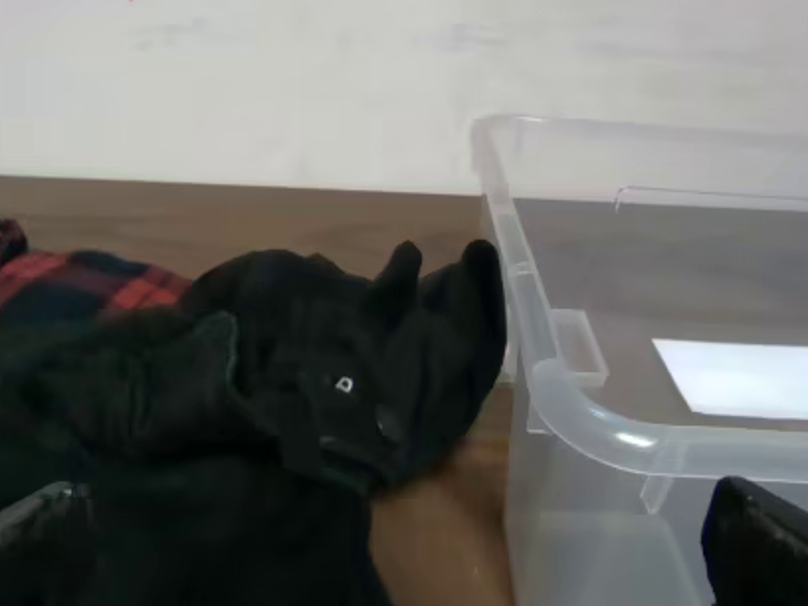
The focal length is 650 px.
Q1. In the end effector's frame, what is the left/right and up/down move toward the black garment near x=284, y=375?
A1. 4.5 cm left, 9.0 cm down

